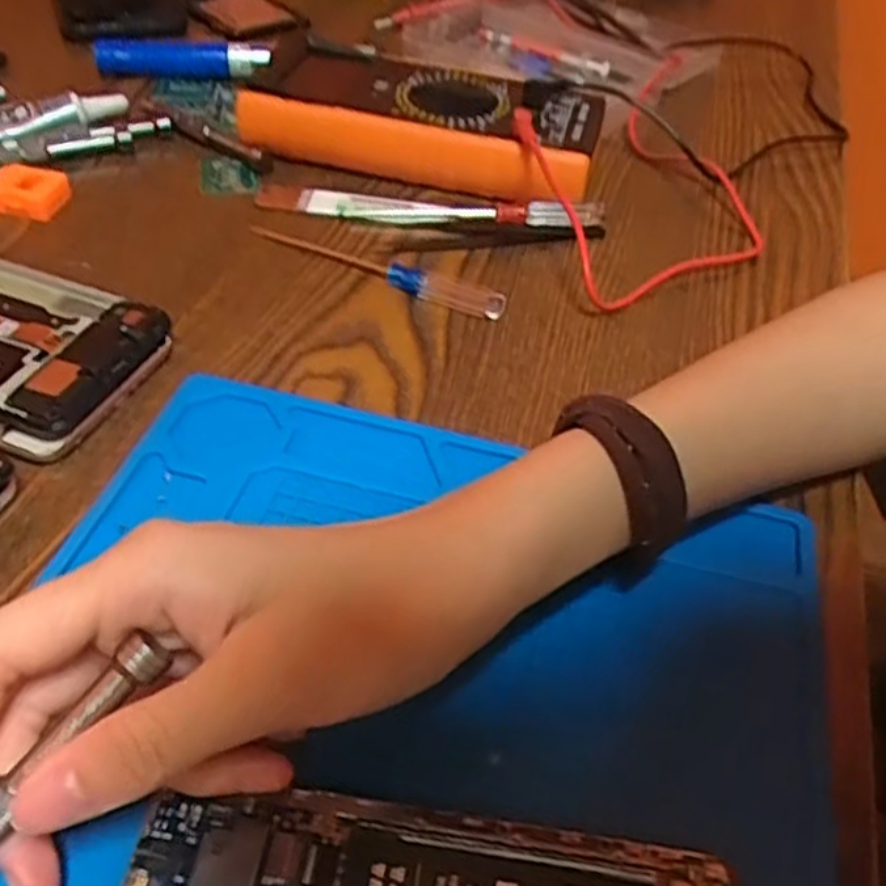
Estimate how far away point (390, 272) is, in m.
0.38
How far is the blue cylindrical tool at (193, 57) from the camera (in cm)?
50.1
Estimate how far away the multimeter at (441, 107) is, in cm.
45.1
